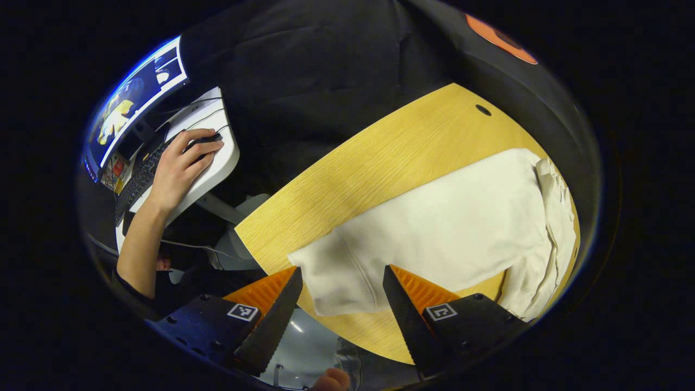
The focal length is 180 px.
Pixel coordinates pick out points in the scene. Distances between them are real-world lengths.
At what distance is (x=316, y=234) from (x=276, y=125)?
0.687 meters

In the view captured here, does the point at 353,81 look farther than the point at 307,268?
Yes

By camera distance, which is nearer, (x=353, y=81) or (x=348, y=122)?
(x=353, y=81)

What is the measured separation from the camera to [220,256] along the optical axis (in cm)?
94.2

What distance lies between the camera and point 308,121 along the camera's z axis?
2.222 ft

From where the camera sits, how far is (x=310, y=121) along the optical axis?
0.680 m

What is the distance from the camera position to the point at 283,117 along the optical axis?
617 millimetres

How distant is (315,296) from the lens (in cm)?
15.1

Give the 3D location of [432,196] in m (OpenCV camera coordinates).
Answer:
(0.105, -0.004, 0.193)

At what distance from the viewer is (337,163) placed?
8.43 inches

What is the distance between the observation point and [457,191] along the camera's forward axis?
195 mm

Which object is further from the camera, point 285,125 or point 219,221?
point 219,221

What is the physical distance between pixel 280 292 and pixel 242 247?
3.693 ft

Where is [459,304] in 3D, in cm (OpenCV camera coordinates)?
(6.1, 6.4, 6.2)

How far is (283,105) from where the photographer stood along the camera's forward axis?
21.99 inches

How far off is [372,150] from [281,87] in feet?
1.735

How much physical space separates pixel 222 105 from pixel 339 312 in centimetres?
53.4

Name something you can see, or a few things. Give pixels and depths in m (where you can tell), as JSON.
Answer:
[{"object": "monitor", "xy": [136, 98]}, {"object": "table", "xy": [380, 152], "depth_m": 0.223}]
